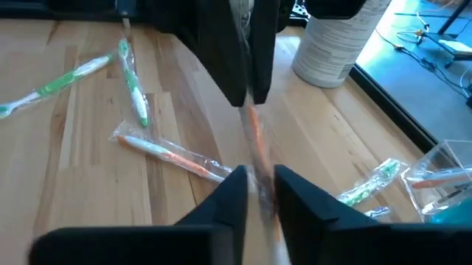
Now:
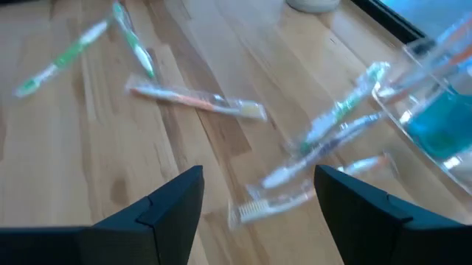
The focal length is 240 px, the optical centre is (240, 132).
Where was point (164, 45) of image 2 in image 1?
[165, 93]
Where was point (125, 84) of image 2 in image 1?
[113, 129]
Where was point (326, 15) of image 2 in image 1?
[330, 90]
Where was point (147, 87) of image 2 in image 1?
[138, 137]
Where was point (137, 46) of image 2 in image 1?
[136, 88]
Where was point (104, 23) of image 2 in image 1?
[105, 58]
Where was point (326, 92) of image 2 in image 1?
[330, 174]
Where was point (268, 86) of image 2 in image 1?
[270, 158]
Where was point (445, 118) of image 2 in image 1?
hidden
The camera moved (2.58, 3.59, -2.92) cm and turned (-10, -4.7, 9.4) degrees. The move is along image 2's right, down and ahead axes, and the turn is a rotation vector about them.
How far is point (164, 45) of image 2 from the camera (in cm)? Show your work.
In image 1: (165, 93)
Lens distortion: small
Without the rotation = (165, 93) rotated by (10, 4.7, -9.4) degrees = (175, 62)
Disparity in y = 62 - 45 = 17 px
Pixels from centre = 62 - 132 = -70 px
Depth = (focal length * move down - pixels from centre * move ahead) / disparity = (240 * 3.59 - (-70) * (-2.92)) / 17 = (861.6 - 204.4) / 17 = 657.2 / 17 = 38.7 cm
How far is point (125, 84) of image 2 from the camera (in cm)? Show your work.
In image 1: (113, 129)
Lens distortion: small
Without the rotation = (113, 129) rotated by (10, 4.7, -9.4) degrees = (134, 107)
Disparity in y = 107 - 84 = 23 px
Pixels from centre = 107 - 132 = -25 px
Depth = (focal length * move down - pixels from centre * move ahead) / disparity = (240 * 3.59 - (-25) * (-2.92)) / 23 = (861.6 - 73) / 23 = 788.6 / 23 = 34.3 cm
